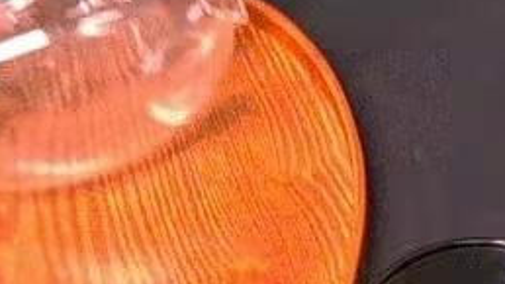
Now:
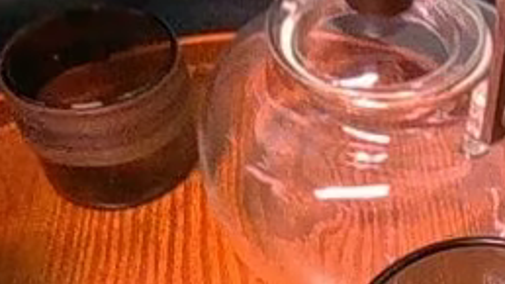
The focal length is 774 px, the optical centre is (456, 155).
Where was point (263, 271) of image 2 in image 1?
out of view
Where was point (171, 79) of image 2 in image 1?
out of view
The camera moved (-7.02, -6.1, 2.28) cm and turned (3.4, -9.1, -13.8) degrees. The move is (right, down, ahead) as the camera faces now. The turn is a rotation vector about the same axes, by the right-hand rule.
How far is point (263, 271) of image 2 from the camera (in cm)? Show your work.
In image 1: out of view, so can't triangulate
Estimated depth ~ 28.6 cm
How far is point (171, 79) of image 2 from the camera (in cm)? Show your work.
In image 1: out of view, so can't triangulate
Estimated depth ~ 30.5 cm
